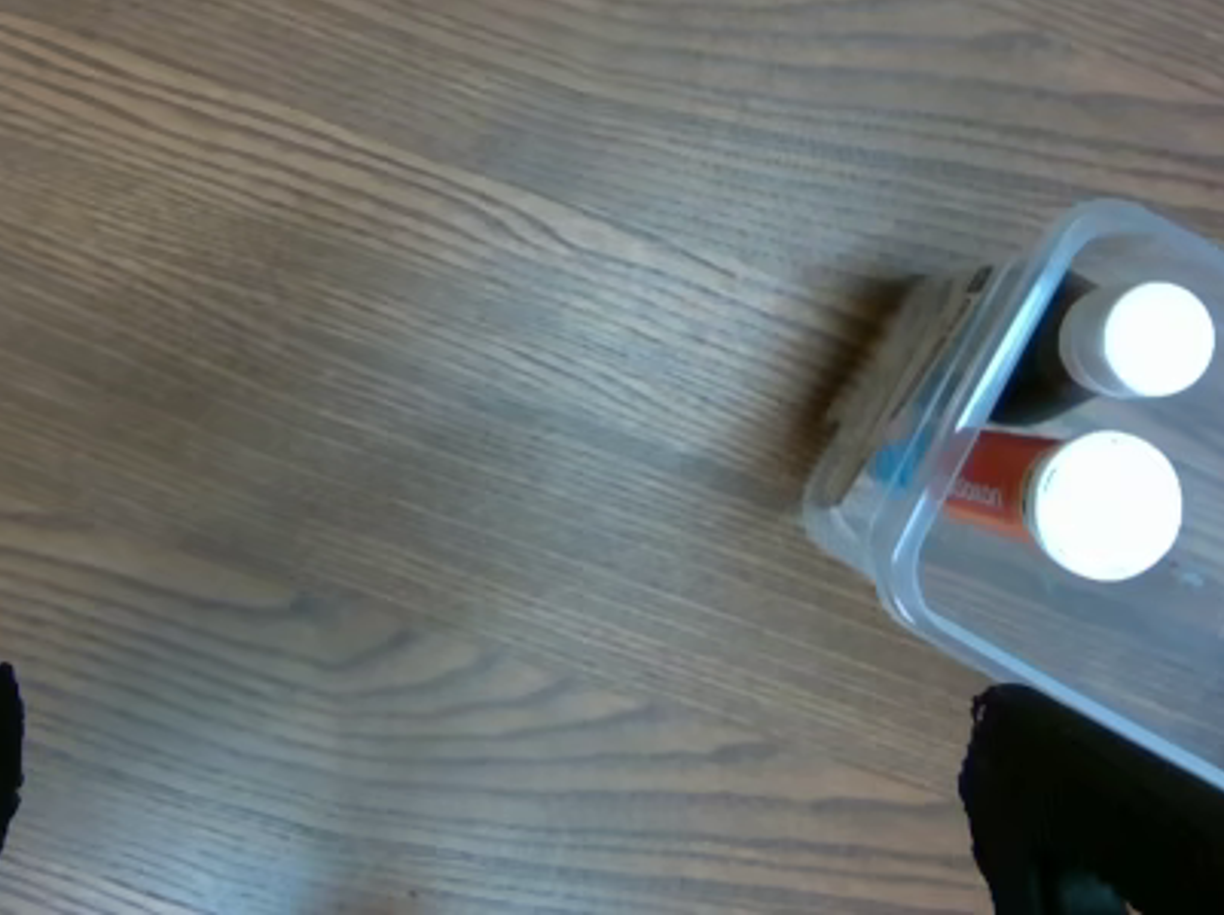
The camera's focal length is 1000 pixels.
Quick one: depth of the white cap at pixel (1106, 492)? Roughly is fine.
224 mm, roughly.
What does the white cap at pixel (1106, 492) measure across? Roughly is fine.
33 mm, roughly.
